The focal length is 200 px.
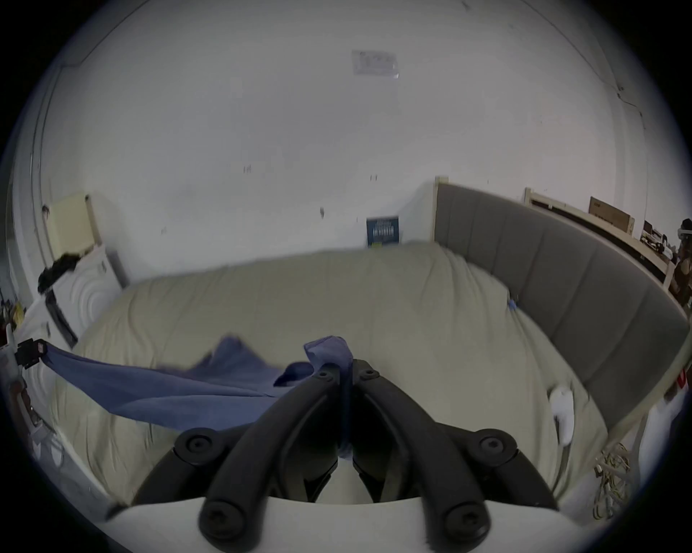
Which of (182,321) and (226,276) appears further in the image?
(226,276)

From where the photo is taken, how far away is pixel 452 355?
0.398 metres

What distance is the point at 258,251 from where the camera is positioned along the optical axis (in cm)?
105.2

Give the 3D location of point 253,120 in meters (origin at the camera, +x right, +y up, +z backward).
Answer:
(-0.441, 0.741, -0.718)

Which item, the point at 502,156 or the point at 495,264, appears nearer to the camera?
the point at 495,264

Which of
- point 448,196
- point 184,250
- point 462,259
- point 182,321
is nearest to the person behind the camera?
point 182,321

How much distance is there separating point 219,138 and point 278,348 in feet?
3.313

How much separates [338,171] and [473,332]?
874 mm

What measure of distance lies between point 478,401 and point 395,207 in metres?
0.951

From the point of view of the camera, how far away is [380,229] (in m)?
1.074

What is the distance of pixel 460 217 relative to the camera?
74.7cm

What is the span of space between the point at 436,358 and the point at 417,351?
47mm

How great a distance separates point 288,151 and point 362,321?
830 millimetres

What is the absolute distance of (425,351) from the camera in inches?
16.64

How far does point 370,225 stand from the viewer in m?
1.060

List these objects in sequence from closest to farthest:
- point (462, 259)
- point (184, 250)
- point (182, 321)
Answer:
point (182, 321) < point (462, 259) < point (184, 250)

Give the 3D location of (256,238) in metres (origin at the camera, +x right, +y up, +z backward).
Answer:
(-0.481, 0.206, -1.014)

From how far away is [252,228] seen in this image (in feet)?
3.233

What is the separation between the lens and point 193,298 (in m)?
0.691

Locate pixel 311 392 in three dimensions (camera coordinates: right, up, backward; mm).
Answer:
(-15, -48, -76)

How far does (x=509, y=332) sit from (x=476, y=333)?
9.6 cm

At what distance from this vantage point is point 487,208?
1.881ft
